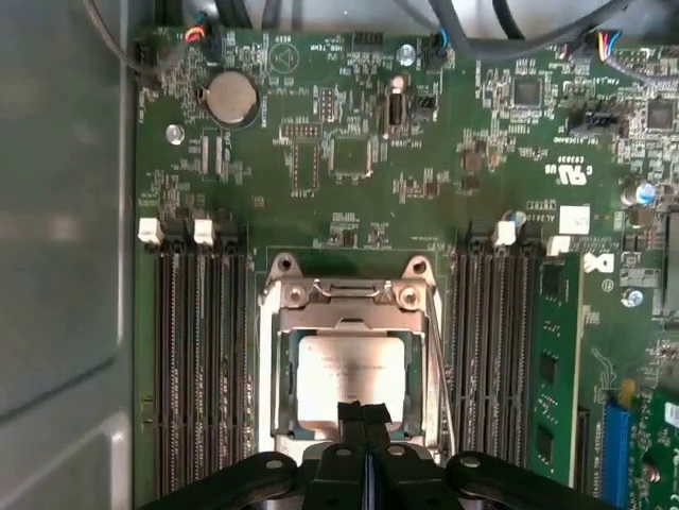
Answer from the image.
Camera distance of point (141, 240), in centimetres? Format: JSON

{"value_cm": 17.5}

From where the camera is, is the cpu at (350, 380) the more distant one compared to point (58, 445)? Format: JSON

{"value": true}

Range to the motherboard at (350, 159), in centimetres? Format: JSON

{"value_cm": 17.8}

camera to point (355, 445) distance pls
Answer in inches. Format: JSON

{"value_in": 4.7}

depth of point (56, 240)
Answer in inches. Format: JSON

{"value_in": 5.1}

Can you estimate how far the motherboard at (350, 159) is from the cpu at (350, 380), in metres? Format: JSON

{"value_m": 0.092}

